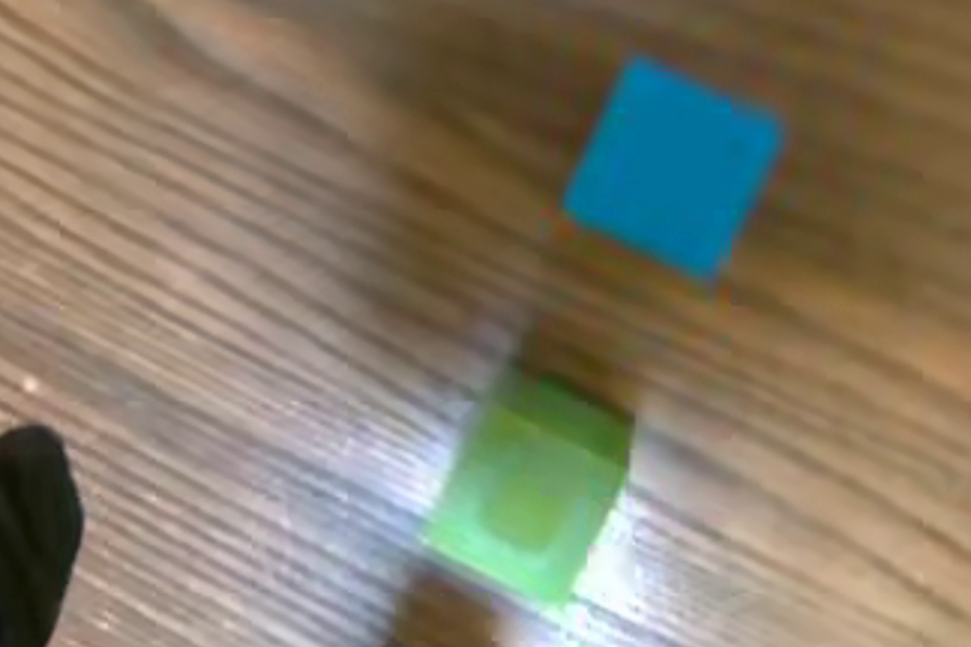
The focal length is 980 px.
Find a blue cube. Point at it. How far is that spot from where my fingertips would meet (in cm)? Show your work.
Where the fingertips would meet: pixel (537, 485), depth ≈ 9.9 cm
Blue cube: pixel (675, 163), depth ≈ 14.9 cm
Ahead = object depth − fingertip depth = 14.9 − 9.9 = 5.0 cm
Right of the fingertips ≈ 2.1 cm
Down from the fingertips ≈ -3.4 cm
Straight-line distance = √(ahead² + right² + down²) = √(5.0² + 2.1² + (-3.4)²) = 6.4 cm
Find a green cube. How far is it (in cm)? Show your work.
Pixel: (534, 483)
Edge pixels: (490, 580), (574, 394)
Size in the image = √((574 − 490)² + (580 − 394)²) = 204 px
True size ≈ 3.4 cm
Depth = focal length × true size ÷ size in the image = 980 × 3.4 ÷ 204 = 16.3 cm
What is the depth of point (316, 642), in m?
0.186
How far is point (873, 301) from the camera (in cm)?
17.2
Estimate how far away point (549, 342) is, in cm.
17.9
